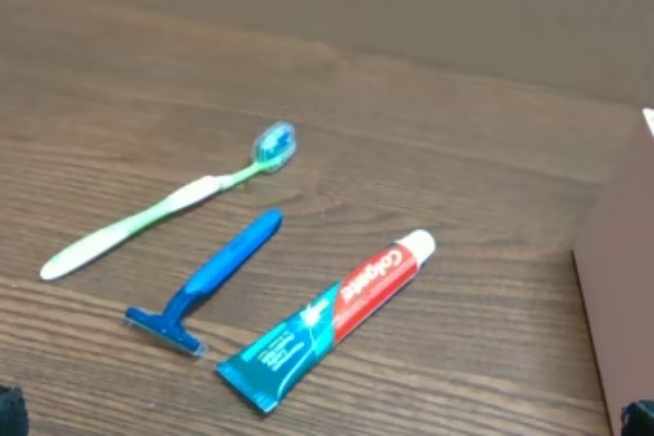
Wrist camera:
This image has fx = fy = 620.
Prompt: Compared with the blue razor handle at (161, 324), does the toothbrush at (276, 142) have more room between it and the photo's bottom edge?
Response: yes

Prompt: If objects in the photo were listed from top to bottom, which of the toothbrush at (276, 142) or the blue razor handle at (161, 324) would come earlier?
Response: the toothbrush

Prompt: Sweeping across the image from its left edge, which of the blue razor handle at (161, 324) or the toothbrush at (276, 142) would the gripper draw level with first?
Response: the blue razor handle

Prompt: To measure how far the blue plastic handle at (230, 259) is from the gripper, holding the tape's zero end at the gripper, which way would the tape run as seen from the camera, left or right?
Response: left

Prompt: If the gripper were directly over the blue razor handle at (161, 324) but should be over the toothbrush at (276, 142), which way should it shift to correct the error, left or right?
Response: right

